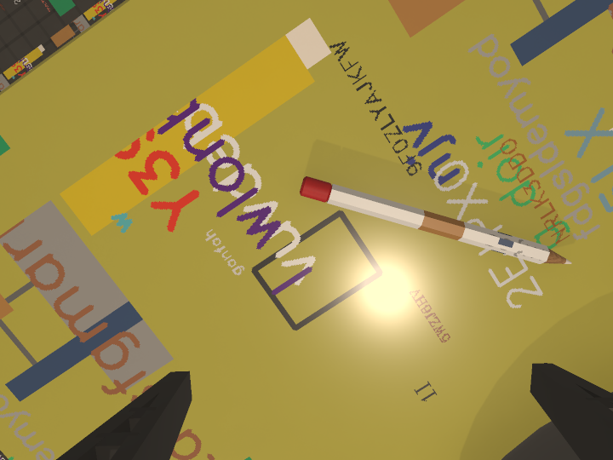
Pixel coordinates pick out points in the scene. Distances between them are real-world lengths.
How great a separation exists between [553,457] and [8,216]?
11.47 inches

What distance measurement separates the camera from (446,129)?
0.21 metres

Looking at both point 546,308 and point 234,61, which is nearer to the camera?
point 234,61

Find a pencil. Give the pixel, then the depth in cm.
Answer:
(428,221), 20.5 cm

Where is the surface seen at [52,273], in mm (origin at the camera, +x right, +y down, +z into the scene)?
(-123, 21, 213)

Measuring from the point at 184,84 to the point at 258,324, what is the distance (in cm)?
11.9

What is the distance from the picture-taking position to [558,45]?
202 mm

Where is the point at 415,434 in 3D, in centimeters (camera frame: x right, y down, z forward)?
(5.7, 10.8, 23.2)

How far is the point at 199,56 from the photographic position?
0.20 meters

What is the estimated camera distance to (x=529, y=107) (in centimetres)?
20.6

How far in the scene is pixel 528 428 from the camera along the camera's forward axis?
234 mm

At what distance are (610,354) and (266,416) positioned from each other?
180 millimetres

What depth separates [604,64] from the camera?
0.20 m

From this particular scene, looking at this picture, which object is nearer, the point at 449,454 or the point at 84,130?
the point at 84,130

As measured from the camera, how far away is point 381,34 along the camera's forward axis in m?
0.20

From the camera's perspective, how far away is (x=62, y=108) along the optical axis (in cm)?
20.1

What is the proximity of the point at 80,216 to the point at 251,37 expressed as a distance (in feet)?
0.38
